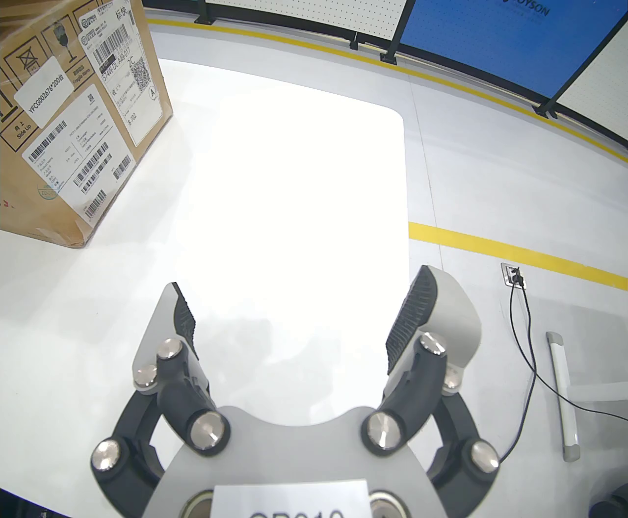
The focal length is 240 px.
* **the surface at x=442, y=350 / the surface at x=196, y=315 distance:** 21.6 cm
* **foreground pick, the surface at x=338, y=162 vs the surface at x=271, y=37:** the surface at x=338, y=162
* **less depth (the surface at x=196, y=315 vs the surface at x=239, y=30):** the surface at x=196, y=315
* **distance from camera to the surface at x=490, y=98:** 188.5 cm
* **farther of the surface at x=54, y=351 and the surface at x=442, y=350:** the surface at x=54, y=351
